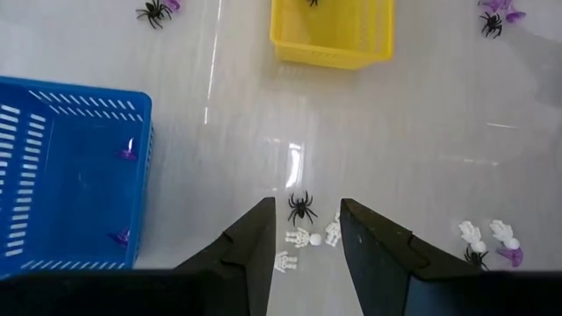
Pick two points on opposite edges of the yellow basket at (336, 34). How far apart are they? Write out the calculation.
Real span ≈ 11.2 cm
Edges: (270, 34), (392, 34)
Span in pixels = 392 - 270 = 122 px
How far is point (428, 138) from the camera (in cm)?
31.9
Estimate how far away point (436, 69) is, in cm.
32.9
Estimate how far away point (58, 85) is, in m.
0.210
